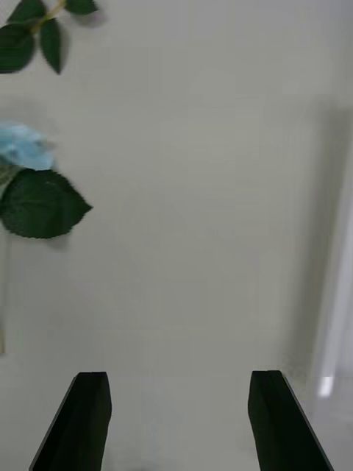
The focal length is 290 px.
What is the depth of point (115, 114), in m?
0.330
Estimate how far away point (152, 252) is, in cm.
33.6
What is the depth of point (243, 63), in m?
0.293
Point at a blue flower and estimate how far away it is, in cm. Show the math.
Location: (21, 147)
Opposite edges: (27, 126), (27, 168)
Span in the image = 168 - 126 = 42 px
Real span ≈ 4.8 cm
Depth = focal length * real span / span in the image = 290 * 4.8 / 42 = 33.1 cm
